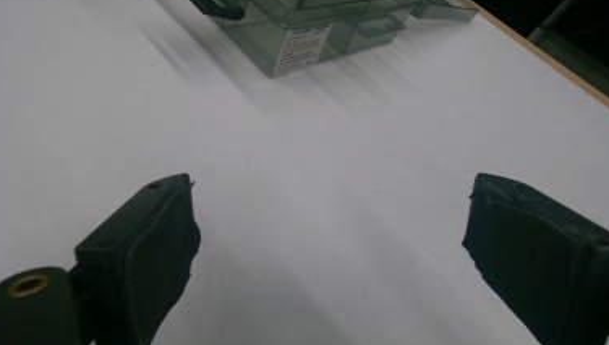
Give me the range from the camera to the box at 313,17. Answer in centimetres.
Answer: About 17.5 cm from the camera.
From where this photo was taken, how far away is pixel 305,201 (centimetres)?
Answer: Close to 15.3 cm.
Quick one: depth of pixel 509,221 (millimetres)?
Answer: Depth: 79 mm.
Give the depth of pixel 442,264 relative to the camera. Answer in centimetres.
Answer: 15.7 cm.
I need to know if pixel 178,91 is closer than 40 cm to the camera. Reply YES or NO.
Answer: YES.
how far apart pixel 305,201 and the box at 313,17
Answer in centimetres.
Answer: Roughly 9.3 cm.
